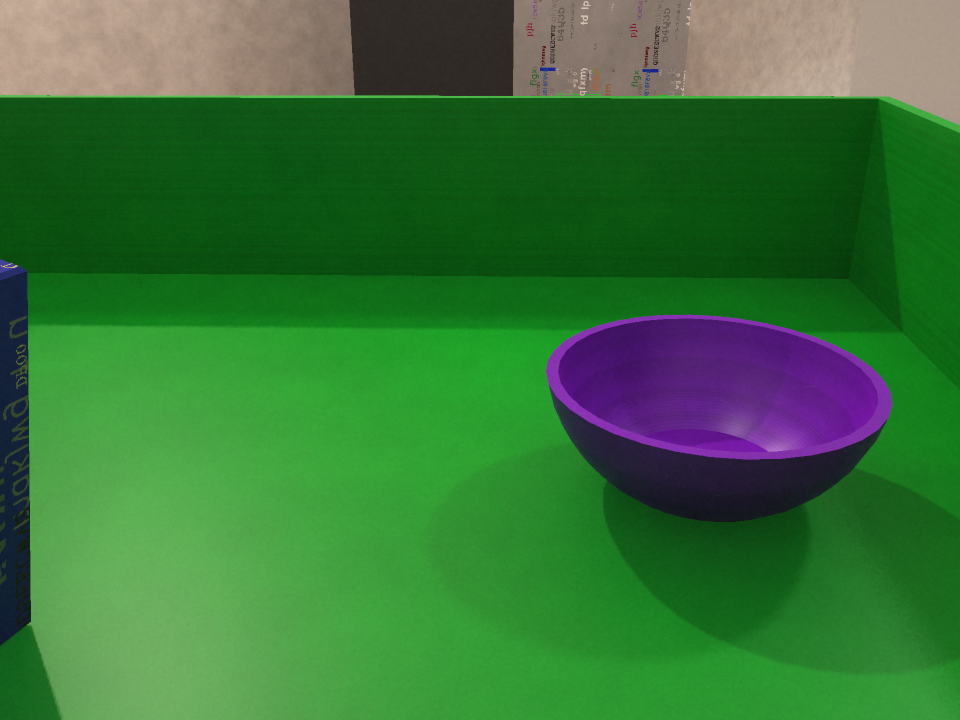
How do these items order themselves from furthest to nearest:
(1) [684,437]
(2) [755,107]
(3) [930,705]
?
(2) [755,107]
(1) [684,437]
(3) [930,705]

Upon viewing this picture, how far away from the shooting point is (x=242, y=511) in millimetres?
227

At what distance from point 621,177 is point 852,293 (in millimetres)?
102

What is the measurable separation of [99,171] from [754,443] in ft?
0.907

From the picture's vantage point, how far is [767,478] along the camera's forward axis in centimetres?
19.3

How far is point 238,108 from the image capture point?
1.186ft

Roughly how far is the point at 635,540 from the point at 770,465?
0.039 metres

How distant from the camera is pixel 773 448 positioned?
244mm

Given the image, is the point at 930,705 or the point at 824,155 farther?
the point at 824,155

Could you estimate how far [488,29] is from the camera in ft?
9.051

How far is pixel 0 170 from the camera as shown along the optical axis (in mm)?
375

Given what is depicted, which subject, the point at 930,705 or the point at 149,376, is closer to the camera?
the point at 930,705

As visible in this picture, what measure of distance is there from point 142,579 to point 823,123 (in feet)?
0.957

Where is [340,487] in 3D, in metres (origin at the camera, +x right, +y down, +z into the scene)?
(-0.035, 0.032, 0.237)

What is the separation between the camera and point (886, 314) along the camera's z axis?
343mm

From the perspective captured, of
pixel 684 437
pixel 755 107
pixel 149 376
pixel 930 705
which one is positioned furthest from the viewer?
pixel 755 107

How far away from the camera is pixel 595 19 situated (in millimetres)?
1777

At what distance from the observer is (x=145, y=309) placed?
352 millimetres

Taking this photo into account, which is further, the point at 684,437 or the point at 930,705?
the point at 684,437

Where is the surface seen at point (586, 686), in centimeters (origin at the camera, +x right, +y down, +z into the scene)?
(2.0, 6.1, 17.3)

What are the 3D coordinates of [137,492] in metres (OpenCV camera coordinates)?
(-0.086, 0.033, 0.235)

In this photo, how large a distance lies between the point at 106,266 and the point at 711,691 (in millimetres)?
312

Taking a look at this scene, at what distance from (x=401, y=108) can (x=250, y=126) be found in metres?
0.060
